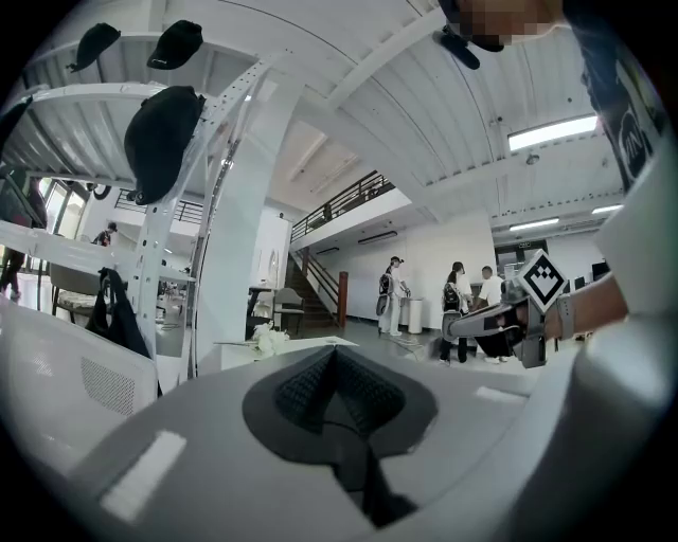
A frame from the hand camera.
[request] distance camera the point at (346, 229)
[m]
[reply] Depth: 3.833 meters.
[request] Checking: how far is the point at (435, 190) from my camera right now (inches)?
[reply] About 90.6 inches.
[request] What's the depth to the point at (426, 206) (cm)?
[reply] Looks like 266.9 centimeters.
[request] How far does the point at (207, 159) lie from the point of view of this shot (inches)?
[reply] 16.3 inches from the camera.
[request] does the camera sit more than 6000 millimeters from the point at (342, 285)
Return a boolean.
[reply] false
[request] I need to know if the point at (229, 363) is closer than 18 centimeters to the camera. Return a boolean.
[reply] false
